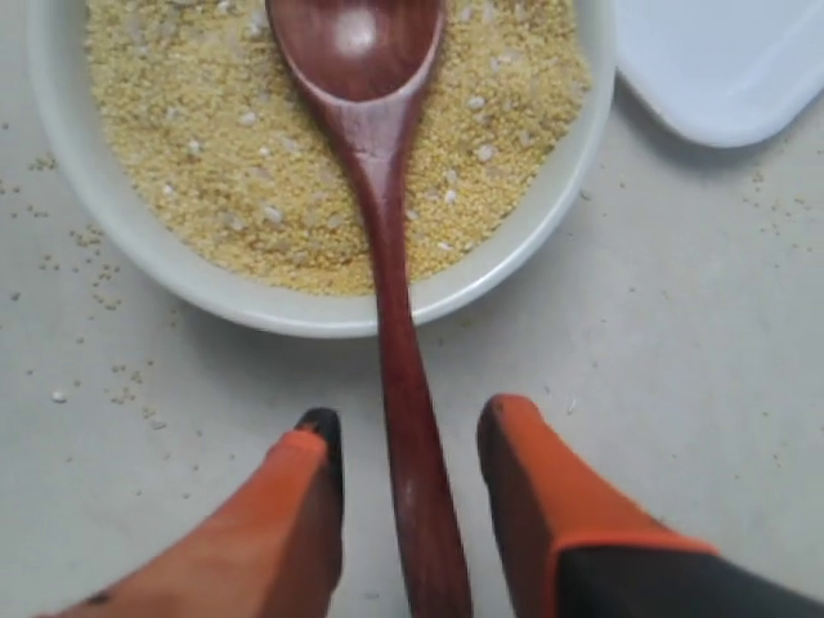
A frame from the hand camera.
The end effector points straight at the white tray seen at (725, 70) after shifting 4.0 inches right and 2.6 inches up.
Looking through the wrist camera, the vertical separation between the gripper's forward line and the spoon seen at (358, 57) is 2.8 inches up.
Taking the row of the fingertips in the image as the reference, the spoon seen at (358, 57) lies above it.
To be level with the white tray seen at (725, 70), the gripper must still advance 4.7 inches.
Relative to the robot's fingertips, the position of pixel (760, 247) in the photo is higher.
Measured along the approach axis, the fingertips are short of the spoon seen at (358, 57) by 2.4 inches.
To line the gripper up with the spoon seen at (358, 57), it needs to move 0.5 inches left.
